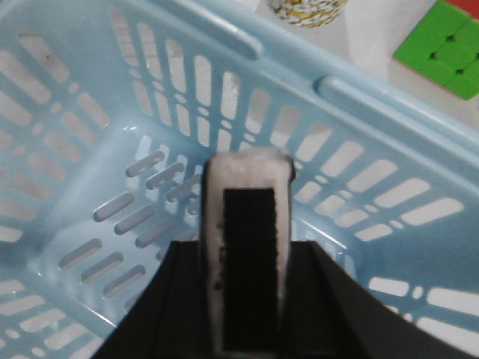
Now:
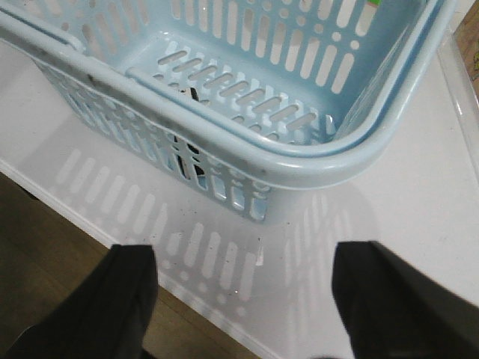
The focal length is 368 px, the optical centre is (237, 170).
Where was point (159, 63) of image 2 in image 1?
[127, 174]
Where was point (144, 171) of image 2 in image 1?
hidden
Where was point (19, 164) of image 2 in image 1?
out of view
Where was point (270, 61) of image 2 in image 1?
hidden
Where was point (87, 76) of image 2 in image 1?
out of view
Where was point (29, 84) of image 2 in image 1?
out of view
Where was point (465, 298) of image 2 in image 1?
out of view
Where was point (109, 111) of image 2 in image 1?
out of view
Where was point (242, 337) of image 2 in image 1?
out of view
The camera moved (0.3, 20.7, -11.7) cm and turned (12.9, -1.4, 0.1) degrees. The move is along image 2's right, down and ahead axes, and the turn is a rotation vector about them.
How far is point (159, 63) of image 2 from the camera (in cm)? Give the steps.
Same point in image 1: (127, 174)
Lens distortion: small
With the camera's turn undone = (127, 174) rotated by (-12.9, 1.4, -0.1) degrees = (134, 258)
Disparity in y = 258 − 63 = 195 px
Pixels from centre = 258 − 170 = 88 px
Depth = (focal length × move down − pixels from centre × move ahead) ÷ disparity = (368 × 20.7 − 88 × (-11.7)) ÷ 195 = (7617.6 − (-1029.6)) ÷ 195 = 8647.2 ÷ 195 = 44.3 cm
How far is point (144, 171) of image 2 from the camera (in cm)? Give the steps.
Same point in image 1: hidden, so can't triangulate
Depth ≈ 38.2 cm
